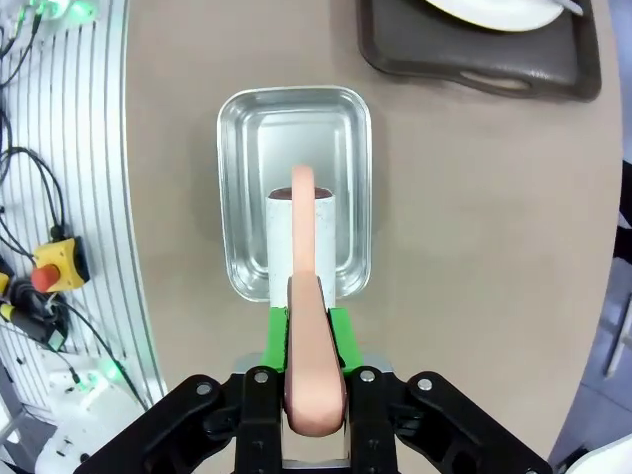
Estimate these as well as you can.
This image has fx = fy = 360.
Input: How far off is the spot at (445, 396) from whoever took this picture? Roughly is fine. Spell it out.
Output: nine centimetres
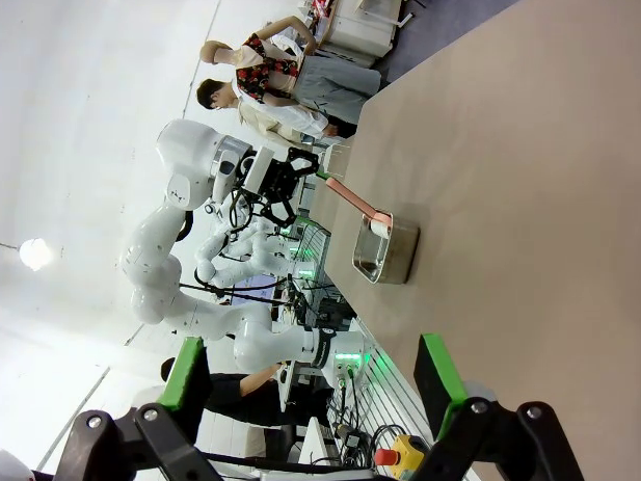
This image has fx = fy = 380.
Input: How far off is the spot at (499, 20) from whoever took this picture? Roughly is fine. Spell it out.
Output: forty-seven centimetres
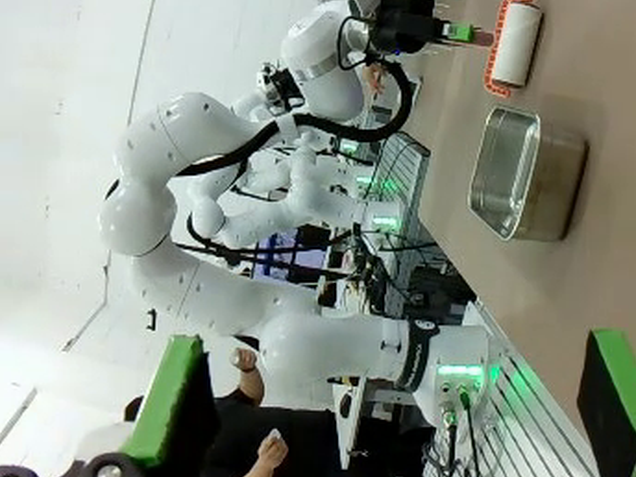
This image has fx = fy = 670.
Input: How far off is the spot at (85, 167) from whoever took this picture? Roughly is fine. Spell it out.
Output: four hundred seventy-six centimetres
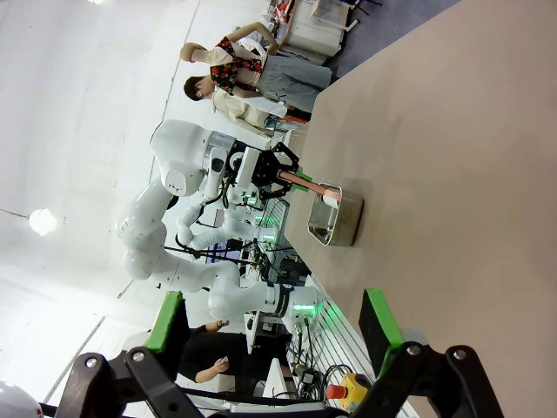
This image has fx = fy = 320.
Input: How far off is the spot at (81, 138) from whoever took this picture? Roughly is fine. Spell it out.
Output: three hundred ninety-eight centimetres
